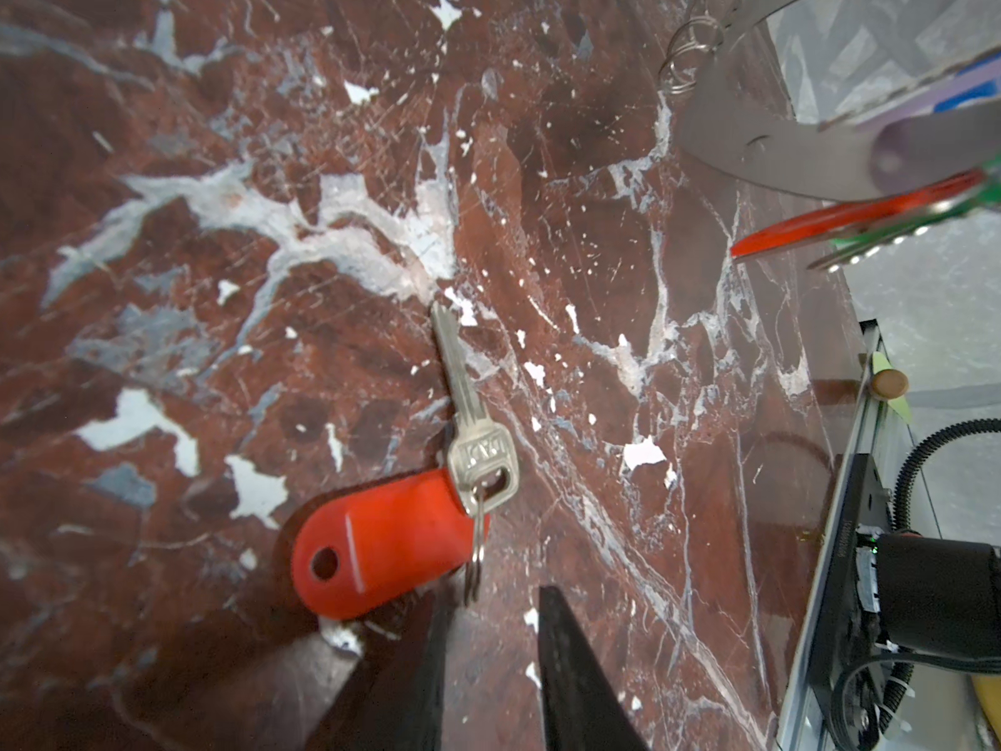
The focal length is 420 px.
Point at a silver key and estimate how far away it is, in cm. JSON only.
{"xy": [480, 457], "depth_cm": 10.9}
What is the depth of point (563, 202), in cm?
15.7
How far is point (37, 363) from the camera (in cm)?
6.7
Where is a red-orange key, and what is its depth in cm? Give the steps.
Position in the image: (384, 538)
Edges: (355, 493), (402, 593)
Span in the image = sqrt((402 - 355)^2 + (593 - 493)^2) = 110 px
Real span ≈ 2.2 cm
Depth = focal length * real span / span in the image = 420 * 2.2 / 110 = 8.4 cm
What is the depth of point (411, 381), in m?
0.107
